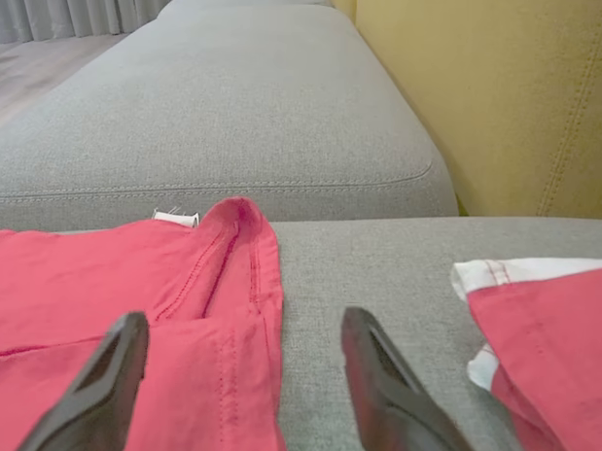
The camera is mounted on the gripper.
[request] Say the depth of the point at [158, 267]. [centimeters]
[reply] About 25.3 cm from the camera.
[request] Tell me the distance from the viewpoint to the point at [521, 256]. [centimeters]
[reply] Around 28.5 cm.
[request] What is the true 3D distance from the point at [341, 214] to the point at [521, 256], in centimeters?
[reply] They're about 19.2 cm apart.
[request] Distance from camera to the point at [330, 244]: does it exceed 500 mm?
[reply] no
